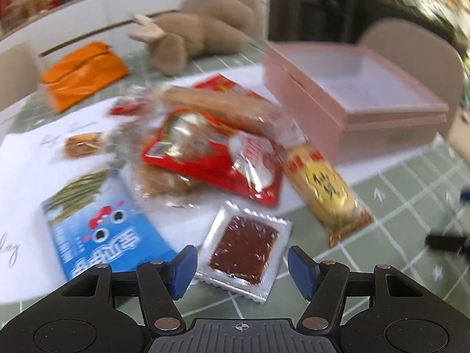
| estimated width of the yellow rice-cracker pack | 4.0 cm. |
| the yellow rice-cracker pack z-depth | 19.8 cm. |
